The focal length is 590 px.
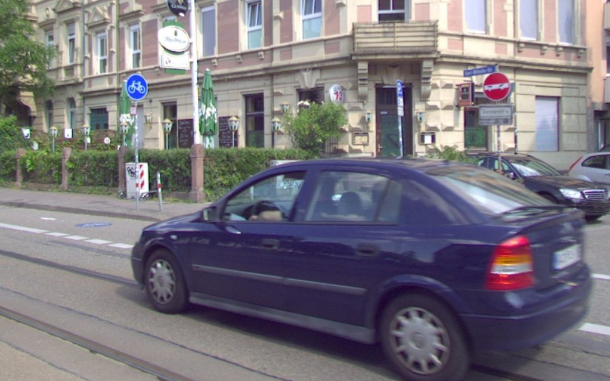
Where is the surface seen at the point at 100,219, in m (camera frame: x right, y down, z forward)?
(-4.39, 0.60, 12.63)

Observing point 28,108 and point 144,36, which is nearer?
point 144,36

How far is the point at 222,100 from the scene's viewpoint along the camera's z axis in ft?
77.4

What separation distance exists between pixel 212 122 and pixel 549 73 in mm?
12387

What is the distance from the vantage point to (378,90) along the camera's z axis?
20289mm

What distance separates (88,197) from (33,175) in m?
6.67

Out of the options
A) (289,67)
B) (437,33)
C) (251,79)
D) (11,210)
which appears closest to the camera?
(11,210)

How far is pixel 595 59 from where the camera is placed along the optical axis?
2317cm

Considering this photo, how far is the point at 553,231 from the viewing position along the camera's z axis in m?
4.68

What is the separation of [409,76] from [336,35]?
109 inches

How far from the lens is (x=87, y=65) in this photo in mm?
29641

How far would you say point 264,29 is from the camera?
21.9 meters

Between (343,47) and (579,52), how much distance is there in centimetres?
958

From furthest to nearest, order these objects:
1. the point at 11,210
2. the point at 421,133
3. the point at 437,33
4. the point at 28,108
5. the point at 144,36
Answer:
the point at 28,108, the point at 144,36, the point at 421,133, the point at 437,33, the point at 11,210

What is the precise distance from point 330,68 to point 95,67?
590 inches

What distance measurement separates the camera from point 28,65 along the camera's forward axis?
29253 millimetres

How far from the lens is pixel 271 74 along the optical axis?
2185cm

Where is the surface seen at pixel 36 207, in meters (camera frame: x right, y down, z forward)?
(-7.35, 0.45, 16.02)

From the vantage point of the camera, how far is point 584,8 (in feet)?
74.8

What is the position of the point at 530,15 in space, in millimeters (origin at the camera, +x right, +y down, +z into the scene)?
(8205, -6219, 21628)

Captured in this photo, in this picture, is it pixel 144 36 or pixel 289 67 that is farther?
pixel 144 36

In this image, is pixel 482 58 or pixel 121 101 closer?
pixel 482 58

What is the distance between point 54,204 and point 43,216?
7.33 ft
